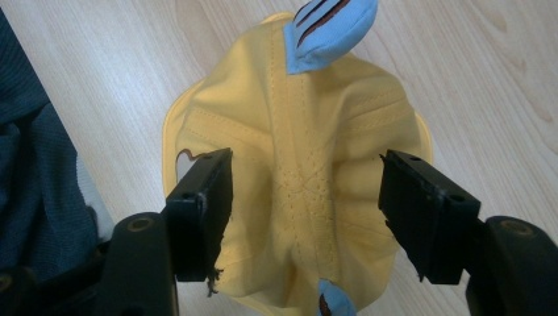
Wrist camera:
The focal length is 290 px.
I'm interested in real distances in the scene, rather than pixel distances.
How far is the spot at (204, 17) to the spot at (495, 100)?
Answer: about 25 cm
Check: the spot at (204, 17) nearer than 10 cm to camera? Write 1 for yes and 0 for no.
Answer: 0
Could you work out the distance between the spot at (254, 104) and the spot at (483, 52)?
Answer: about 22 cm
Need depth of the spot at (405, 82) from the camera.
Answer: about 23 cm
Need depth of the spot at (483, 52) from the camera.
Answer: about 23 cm
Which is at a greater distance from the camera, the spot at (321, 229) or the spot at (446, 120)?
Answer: the spot at (446, 120)
